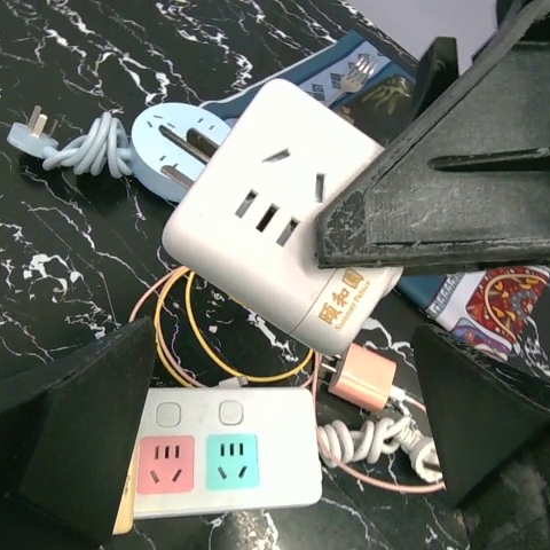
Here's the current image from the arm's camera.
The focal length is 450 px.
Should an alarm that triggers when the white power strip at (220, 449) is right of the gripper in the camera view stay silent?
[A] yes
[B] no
[A]
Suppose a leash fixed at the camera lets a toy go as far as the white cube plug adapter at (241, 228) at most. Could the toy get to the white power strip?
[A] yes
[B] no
[B]
